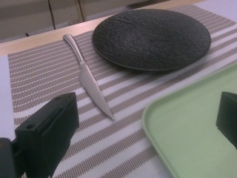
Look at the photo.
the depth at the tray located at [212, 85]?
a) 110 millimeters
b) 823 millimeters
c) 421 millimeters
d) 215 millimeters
d

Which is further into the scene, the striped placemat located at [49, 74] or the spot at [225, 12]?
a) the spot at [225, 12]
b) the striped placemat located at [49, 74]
a

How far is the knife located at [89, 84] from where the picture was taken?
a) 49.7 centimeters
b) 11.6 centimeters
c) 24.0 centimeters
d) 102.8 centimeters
c

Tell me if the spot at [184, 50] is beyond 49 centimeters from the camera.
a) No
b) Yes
a

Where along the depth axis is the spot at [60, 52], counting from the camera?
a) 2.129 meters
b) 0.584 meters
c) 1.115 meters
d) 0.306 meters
d

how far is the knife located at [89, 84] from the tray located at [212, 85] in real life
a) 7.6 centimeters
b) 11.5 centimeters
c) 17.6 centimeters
c

